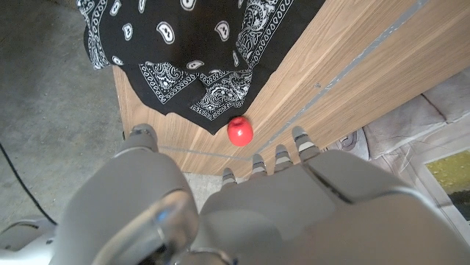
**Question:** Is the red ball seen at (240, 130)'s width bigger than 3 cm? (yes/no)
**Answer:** yes

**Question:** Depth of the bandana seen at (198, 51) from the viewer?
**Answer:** approx. 19.4 cm

